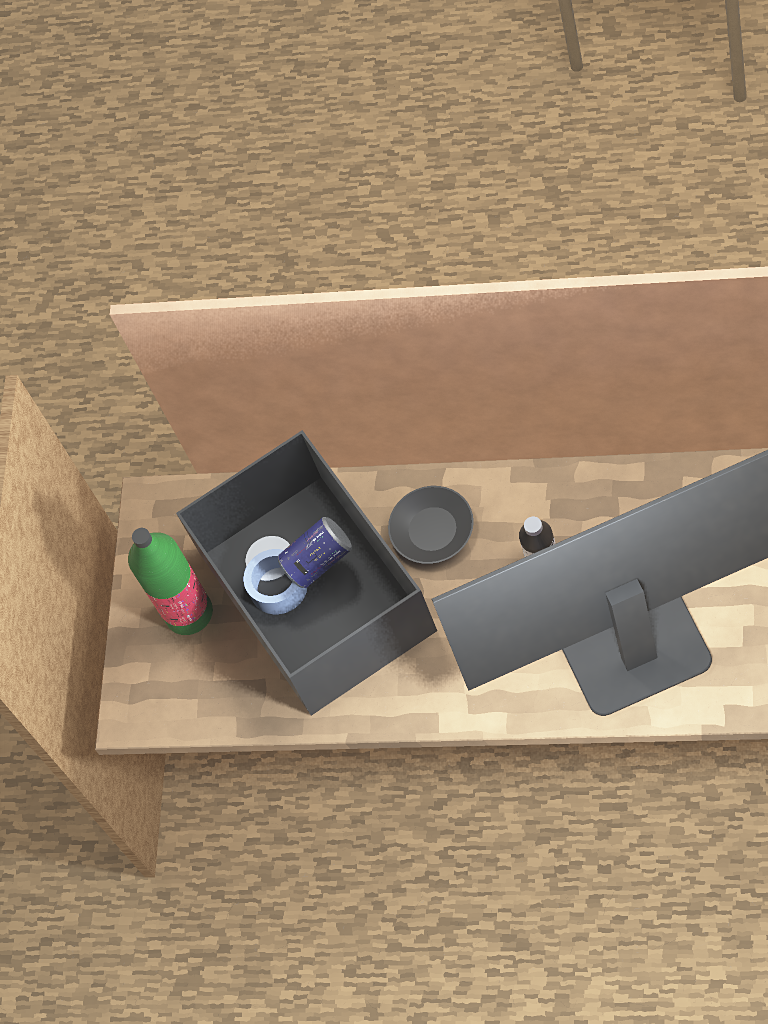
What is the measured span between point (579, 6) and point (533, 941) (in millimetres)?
2190

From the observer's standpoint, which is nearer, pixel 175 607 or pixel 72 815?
pixel 175 607

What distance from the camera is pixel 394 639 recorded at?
4062 mm

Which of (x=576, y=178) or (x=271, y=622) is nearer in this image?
(x=271, y=622)

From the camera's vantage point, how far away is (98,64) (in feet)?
18.686

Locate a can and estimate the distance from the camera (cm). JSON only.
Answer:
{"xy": [314, 552], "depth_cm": 408.1}

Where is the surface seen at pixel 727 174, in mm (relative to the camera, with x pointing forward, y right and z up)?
(5243, 746, 733)

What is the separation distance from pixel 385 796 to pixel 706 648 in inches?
38.12

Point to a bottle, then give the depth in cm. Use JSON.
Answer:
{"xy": [169, 582], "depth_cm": 403.2}

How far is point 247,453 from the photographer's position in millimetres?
4847

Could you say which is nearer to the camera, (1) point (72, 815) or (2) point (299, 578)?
(2) point (299, 578)

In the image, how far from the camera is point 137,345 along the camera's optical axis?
4.474m

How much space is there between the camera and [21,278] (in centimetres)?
546.3

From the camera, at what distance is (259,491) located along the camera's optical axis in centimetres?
421.9

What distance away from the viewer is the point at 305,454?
4.212m

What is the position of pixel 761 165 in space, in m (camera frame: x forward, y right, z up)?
(5.237, 0.819, 0.752)

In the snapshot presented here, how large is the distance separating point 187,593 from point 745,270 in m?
1.111

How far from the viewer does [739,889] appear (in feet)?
14.895

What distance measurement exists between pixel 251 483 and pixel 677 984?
1.244 metres
